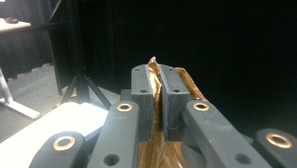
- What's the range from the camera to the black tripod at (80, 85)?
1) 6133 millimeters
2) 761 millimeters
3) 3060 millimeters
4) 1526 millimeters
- 4
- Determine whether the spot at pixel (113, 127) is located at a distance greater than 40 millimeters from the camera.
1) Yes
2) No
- 1
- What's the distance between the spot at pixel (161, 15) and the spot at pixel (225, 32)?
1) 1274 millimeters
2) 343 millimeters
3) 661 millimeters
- 2
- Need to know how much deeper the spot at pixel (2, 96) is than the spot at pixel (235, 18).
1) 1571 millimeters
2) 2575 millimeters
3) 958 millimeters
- 3
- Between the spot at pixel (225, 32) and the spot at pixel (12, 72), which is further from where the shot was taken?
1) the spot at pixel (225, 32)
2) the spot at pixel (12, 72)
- 2
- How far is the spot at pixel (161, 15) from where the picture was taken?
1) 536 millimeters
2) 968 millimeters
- 2
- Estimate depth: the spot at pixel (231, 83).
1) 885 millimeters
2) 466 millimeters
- 1
